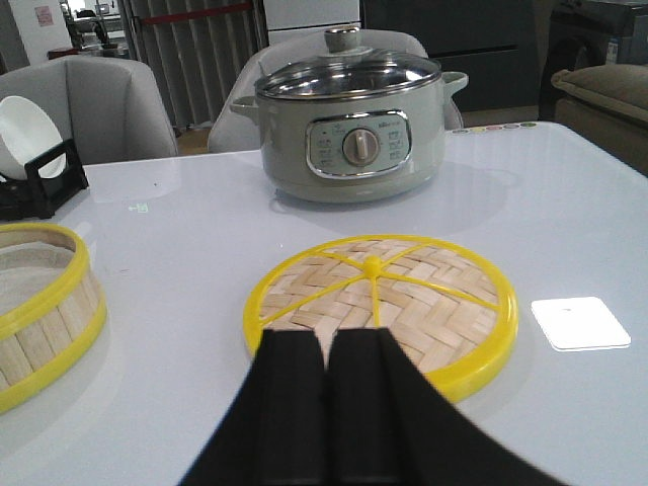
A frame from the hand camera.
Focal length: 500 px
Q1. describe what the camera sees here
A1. A white table holds a pot-shaped electric cooker with a glass lid, a round woven lid with yellow trim, a matching basket at the left and a small white square, with grey chairs behind and dark gripper fingers in front.

Q2. Which is the far one, the flat woven lid at pixel x=406, y=294 or pixel x=87, y=167?
A2. Pixel x=87, y=167.

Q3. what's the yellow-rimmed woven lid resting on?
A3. It's lying on the white table.

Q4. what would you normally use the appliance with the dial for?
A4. cooking food

